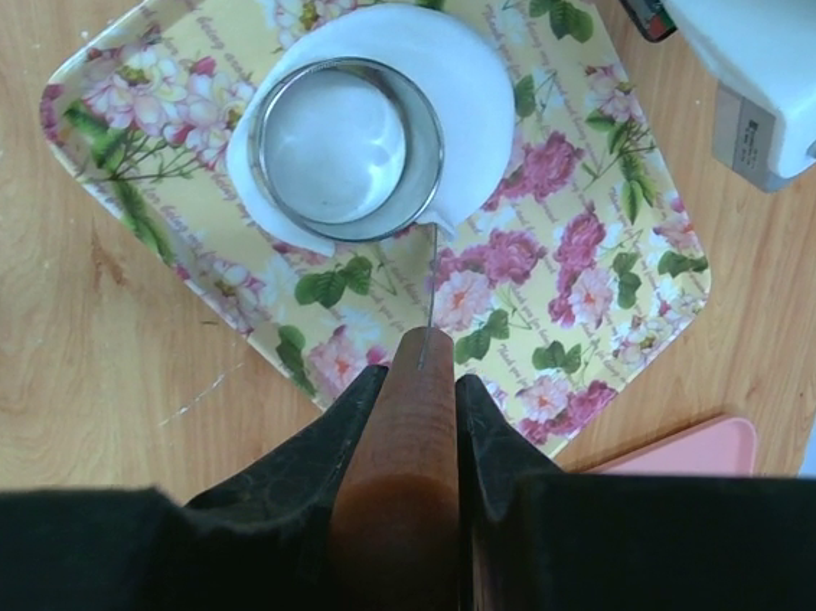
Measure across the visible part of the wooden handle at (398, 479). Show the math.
True size ≈ 1.7 cm
Edges: (343, 479), (457, 479)
Apparent size = 457 - 343 = 114 px
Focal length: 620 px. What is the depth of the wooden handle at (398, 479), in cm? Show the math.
Distance from the camera = focal length · true size / apparent size = 620 · 1.7 / 114 = 9.2 cm
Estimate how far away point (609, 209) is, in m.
0.338
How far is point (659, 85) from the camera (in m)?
0.329
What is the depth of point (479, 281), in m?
0.314
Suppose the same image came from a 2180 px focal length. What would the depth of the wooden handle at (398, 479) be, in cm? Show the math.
Distance from the camera = focal length · true size / apparent size = 2180 · 1.7 / 114 = 32.5 cm
